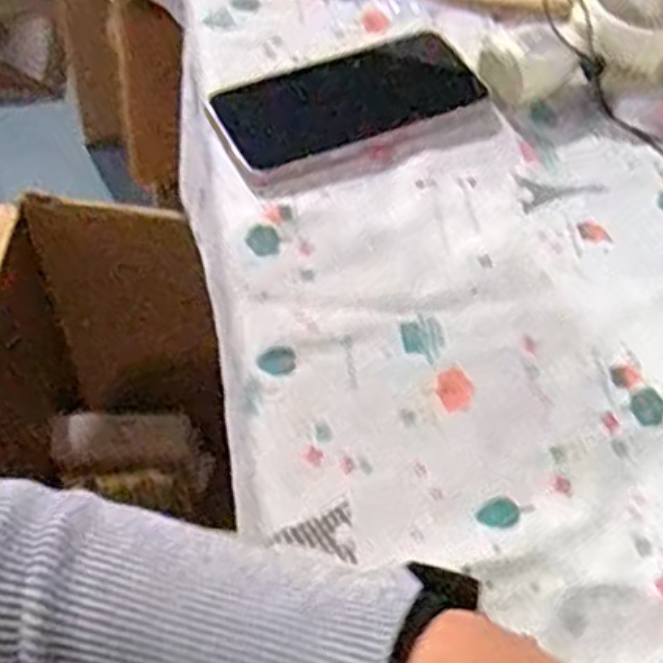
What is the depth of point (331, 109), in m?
0.536
